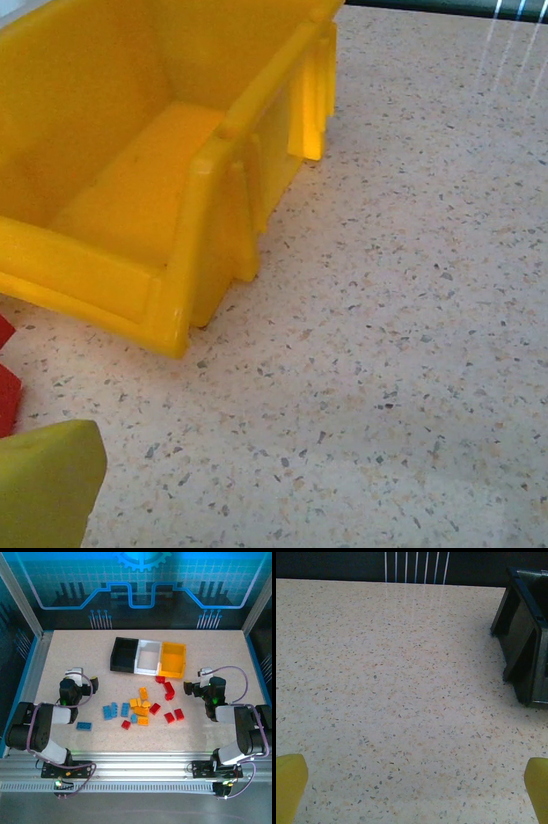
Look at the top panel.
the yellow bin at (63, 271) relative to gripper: 9 centimeters to the left, 0 centimeters up and 8 centimeters forward
